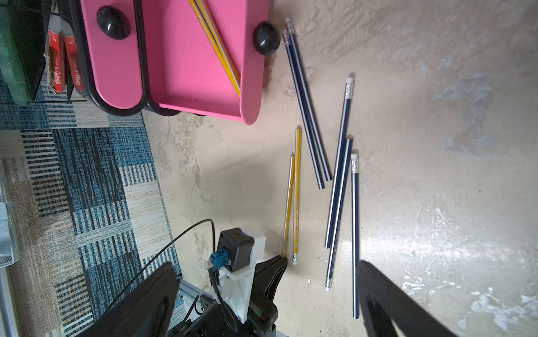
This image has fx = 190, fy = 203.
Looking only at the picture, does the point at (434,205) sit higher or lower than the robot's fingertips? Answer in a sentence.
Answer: The point at (434,205) is higher in the picture.
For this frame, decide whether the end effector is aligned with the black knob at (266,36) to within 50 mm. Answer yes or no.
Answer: No.
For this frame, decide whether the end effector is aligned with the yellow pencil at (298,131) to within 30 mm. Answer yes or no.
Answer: No.
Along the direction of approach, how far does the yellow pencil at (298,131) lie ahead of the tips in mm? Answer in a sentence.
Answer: I'd say 180 mm.
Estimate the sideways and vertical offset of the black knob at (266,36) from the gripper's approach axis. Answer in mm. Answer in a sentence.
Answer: Shift 1 mm left and 113 mm up.
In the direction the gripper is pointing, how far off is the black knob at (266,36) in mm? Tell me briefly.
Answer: Still 176 mm.
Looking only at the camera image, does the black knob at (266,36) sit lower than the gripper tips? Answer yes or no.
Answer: No.
